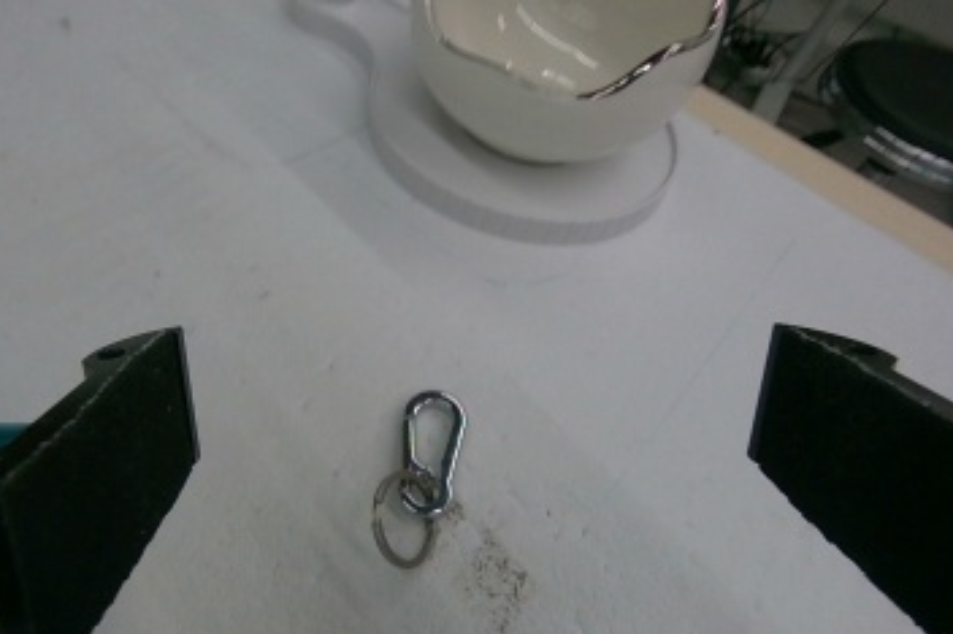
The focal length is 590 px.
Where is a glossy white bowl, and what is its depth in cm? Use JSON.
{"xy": [553, 52], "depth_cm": 29.8}
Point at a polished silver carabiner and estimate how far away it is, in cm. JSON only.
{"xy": [426, 508], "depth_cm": 19.5}
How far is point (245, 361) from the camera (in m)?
0.22
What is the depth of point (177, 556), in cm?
17.7
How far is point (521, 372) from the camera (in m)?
0.23
